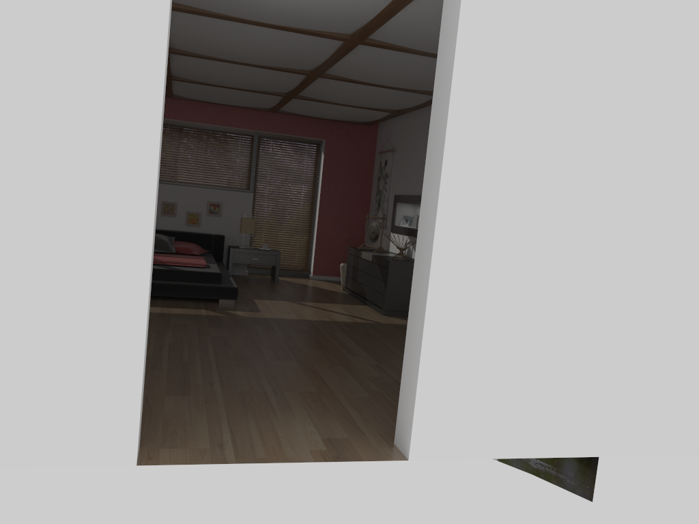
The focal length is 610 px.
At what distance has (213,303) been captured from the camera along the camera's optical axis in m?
6.30

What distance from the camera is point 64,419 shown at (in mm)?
2392

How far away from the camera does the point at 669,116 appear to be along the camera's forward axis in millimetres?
2986

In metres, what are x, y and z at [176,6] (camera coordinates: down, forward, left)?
(-1.73, 4.09, 1.17)

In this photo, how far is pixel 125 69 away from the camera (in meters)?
2.31

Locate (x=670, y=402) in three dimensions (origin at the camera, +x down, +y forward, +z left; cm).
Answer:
(74, 319, -169)

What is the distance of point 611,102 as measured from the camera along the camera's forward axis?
9.49 ft

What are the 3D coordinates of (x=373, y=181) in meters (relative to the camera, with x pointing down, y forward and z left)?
(-1.24, 9.25, -0.36)

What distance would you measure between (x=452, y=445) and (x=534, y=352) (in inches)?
23.5

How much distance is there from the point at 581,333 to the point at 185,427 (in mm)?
2000

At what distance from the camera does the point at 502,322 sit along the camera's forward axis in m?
2.87

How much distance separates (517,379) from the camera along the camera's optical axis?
9.60 ft

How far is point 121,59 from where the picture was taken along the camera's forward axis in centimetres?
230

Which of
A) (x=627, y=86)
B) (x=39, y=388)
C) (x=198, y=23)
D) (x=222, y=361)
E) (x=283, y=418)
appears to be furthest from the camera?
(x=198, y=23)

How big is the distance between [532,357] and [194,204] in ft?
21.3

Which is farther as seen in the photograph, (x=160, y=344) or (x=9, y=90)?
(x=160, y=344)

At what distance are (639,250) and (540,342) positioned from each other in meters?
0.70

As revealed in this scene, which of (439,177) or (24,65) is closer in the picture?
(24,65)

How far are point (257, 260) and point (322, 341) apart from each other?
3545mm

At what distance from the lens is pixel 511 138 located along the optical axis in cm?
277

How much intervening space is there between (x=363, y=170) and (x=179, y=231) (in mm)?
2864

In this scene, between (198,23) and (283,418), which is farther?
(198,23)

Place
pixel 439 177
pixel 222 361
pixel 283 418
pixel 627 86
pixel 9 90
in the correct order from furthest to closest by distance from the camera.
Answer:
pixel 222 361
pixel 283 418
pixel 627 86
pixel 439 177
pixel 9 90
